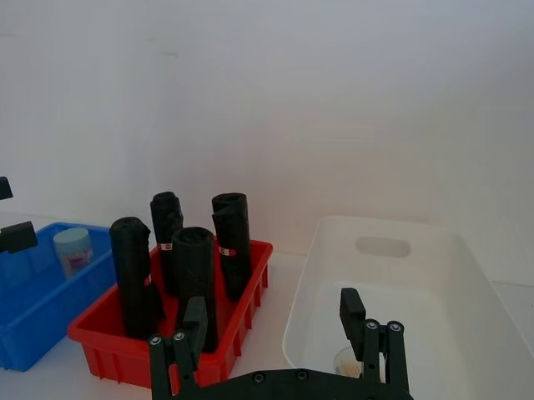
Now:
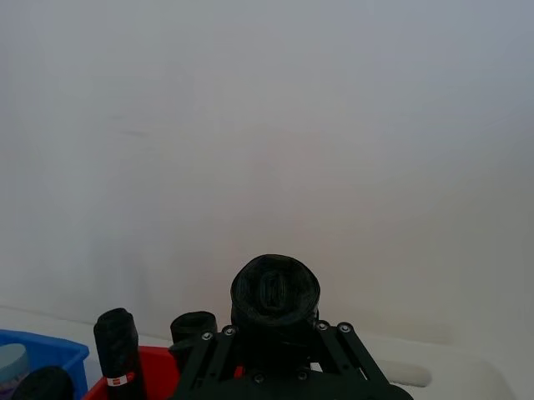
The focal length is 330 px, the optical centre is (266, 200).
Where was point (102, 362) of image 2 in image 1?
[156, 232]
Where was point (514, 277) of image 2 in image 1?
[480, 173]
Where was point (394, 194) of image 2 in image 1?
[389, 106]
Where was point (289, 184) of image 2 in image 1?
[303, 98]
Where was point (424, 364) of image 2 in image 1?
[405, 238]
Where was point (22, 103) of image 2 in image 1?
[64, 26]
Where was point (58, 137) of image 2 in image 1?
[98, 58]
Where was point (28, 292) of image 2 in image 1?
[70, 203]
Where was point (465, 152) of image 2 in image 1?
[449, 68]
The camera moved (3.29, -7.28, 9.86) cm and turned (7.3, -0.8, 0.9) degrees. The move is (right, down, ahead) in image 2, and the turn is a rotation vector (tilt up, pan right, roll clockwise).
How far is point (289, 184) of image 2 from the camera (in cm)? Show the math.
Match in image 1: (303, 98)
Lens distortion: small
With the camera's turn undone = (303, 98) rotated by (-7.3, 0.8, -0.9) degrees = (305, 142)
Shift in y = 142 - 184 = -42 px
Pixels from centre = 142 - 200 = -58 px
Depth = (focal length · move down - pixels from centre · move ahead) / shift = (330 · (-7.28) - (-58) · 9.86) / (-42) = (-2402.4 - (-571.88)) / (-42) = -1830.52 / (-42) = 43.6 cm
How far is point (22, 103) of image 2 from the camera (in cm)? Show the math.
Match in image 1: (64, 26)
Lens distortion: small
With the camera's turn undone = (64, 26) rotated by (-7.3, 0.8, -0.9) degrees = (79, 81)
Shift in x = 79 - 22 = 57 px
Pixels from centre = 79 - 266 = -187 px
Depth = (focal length · move right - pixels from centre · move ahead) / shift = (330 · 3.29 - (-187) · 9.86) / 57 = (1085.7 - (-1843.82)) / 57 = 2929.52 / 57 = 51.4 cm
